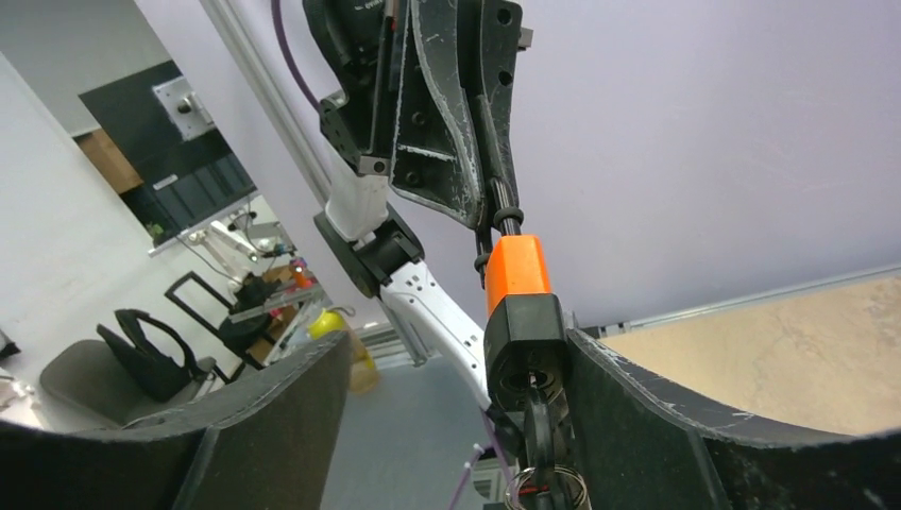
the stubby orange-and-black plastic-cased padlock real width ... 23 millimeters
the stubby orange-and-black plastic-cased padlock span ... 48 millimeters
